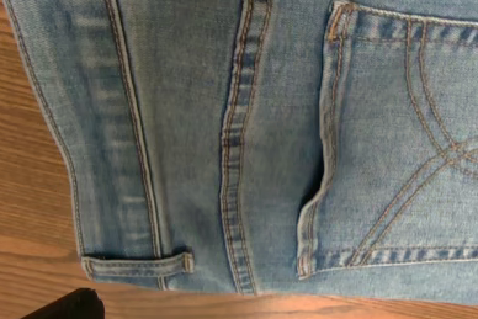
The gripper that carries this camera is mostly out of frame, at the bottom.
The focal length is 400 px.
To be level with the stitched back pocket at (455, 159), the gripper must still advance 4.6 in.
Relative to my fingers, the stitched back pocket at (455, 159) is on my right.
